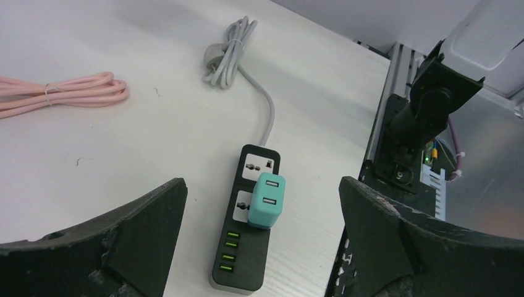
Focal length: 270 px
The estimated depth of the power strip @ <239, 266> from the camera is 25 cm.
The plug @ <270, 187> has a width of 3 cm.
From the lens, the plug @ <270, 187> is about 25 cm away.
